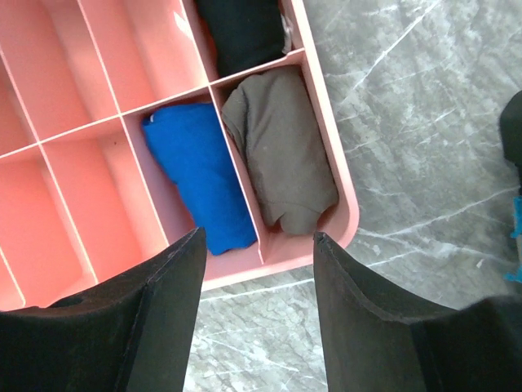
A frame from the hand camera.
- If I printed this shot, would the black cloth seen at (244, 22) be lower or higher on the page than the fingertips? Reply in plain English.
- In the shot, the black cloth seen at (244, 22) appears higher than the fingertips.
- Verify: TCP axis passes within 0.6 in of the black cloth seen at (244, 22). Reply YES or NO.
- NO
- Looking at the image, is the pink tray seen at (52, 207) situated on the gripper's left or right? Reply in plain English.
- To grasp the pink tray seen at (52, 207), the jaws have to slide left.
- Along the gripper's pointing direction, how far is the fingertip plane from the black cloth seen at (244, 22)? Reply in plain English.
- Along the gripper's pointing direction, the black cloth seen at (244, 22) lies ahead of the fingertips by 132 mm.
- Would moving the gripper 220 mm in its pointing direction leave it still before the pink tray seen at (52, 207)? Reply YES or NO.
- NO
